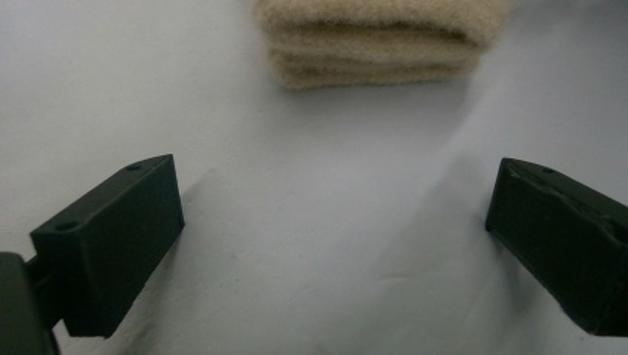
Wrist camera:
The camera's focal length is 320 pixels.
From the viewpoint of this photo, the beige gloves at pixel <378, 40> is 9.3 centimeters away.
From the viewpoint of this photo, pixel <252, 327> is 8.3 centimeters away.
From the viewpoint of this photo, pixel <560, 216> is 6.5 centimeters away.
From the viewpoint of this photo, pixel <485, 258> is 9.3 centimeters away.
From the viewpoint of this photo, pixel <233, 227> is 9.4 centimeters away.
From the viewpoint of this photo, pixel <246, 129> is 10.9 centimeters away.
